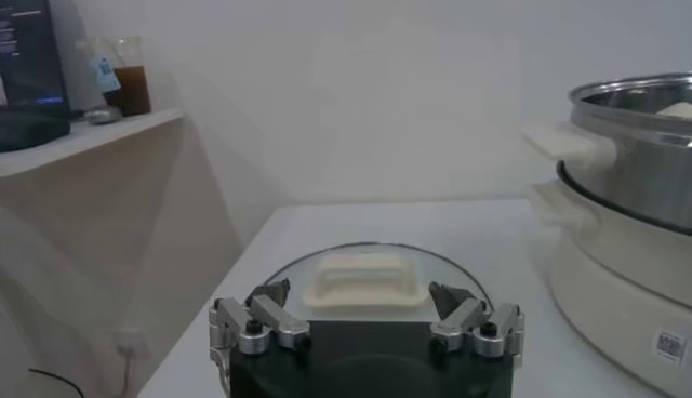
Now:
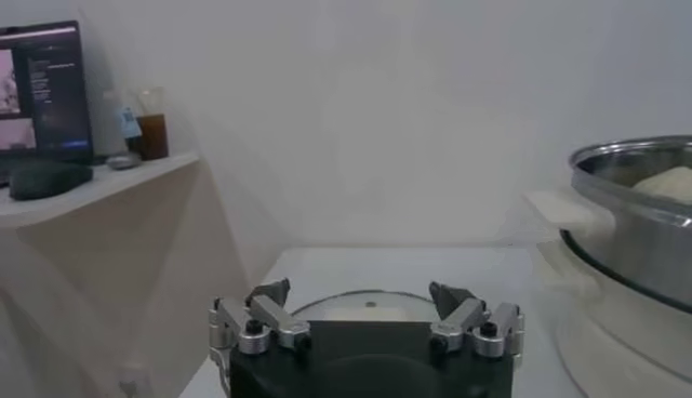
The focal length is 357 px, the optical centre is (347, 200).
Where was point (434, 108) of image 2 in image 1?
[427, 56]
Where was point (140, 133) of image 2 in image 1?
[118, 86]
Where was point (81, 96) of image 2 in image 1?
[52, 48]
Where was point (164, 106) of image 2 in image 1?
[143, 58]
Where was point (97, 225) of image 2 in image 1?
[81, 188]
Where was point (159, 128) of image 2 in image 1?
[139, 81]
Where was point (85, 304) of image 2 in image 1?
[75, 269]
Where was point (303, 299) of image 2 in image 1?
[296, 252]
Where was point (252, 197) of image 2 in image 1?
[241, 154]
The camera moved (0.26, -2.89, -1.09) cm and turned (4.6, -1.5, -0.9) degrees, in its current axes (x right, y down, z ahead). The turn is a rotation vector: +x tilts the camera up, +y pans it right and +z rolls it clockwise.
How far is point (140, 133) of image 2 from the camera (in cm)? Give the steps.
Same point in image 1: (118, 86)
Lens distortion: small
Corrected for the turn = (118, 86) rotated by (-4.6, 1.5, 0.9) degrees = (137, 115)
Shift in y = 115 - 133 = -18 px
Pixels from centre = 115 - 200 = -85 px
Depth = (focal length * move down - pixels from centre * move ahead) / shift = (357 * (-2.89) - (-85) * (-1.09)) / (-18) = (-1031.73 - 92.65) / (-18) = -1124.38 / (-18) = 62.5 cm
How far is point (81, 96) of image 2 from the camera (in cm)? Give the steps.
Same point in image 1: (52, 48)
Lens distortion: small
Corrected for the turn = (52, 48) rotated by (-4.6, 1.5, 0.9) degrees = (78, 79)
Shift in y = 79 - 96 = -17 px
Pixels from centre = 79 - 200 = -121 px
Depth = (focal length * move down - pixels from centre * move ahead) / shift = (357 * (-2.89) - (-121) * (-1.09)) / (-17) = (-1031.73 - 131.89) / (-17) = -1163.62 / (-17) = 68.4 cm
